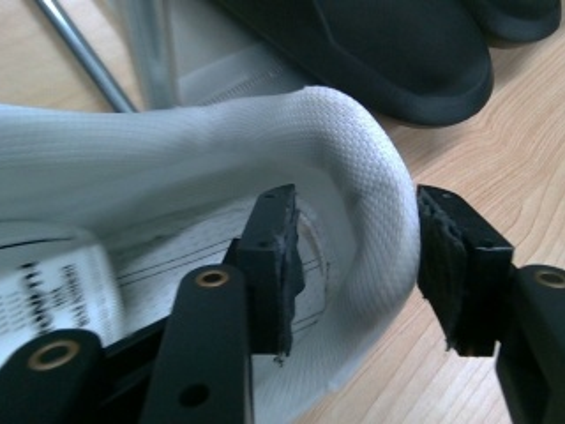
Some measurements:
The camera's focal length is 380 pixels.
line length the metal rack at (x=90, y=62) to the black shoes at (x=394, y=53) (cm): 13.1
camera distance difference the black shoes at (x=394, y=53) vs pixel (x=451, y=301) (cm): 8.9
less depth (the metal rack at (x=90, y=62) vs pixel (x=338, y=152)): pixel (x=338, y=152)
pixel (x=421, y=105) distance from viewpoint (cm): 16.3
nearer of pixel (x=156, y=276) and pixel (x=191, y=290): pixel (x=191, y=290)
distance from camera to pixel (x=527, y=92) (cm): 23.3
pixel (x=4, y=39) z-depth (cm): 17.1
